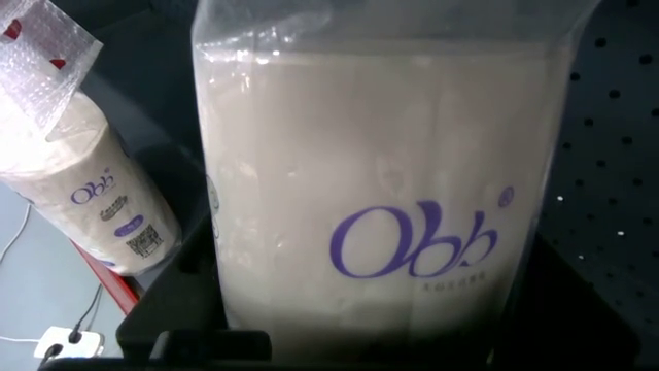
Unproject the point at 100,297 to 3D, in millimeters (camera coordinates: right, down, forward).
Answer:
(-827, 410, 1224)

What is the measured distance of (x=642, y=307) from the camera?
281 mm

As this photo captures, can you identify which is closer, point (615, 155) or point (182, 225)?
point (615, 155)

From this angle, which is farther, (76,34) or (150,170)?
(150,170)

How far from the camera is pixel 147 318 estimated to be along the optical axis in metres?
0.07

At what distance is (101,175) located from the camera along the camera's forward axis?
9.28 inches

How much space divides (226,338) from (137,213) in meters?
0.26

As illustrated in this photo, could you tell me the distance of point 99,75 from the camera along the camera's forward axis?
0.53m

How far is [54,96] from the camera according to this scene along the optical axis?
21.3 cm

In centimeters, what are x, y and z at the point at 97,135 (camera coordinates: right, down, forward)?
(-15.6, -3.3, 22.8)

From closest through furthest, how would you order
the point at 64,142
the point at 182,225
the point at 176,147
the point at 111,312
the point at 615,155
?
the point at 64,142 → the point at 615,155 → the point at 182,225 → the point at 176,147 → the point at 111,312

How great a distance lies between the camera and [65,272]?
1277mm

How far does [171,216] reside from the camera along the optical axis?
341mm

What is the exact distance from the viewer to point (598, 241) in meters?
0.29

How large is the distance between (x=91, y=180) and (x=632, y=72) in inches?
14.54

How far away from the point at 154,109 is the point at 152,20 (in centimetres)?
26.5

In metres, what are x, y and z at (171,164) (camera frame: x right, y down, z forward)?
(-0.195, -0.025, 0.420)

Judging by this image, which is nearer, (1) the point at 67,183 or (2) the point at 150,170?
(1) the point at 67,183

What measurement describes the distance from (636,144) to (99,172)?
0.38 metres

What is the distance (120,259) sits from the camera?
0.989 ft

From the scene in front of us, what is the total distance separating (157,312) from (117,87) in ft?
1.80

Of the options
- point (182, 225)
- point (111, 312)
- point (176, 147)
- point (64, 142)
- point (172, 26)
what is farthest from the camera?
point (111, 312)

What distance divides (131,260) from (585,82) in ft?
1.31
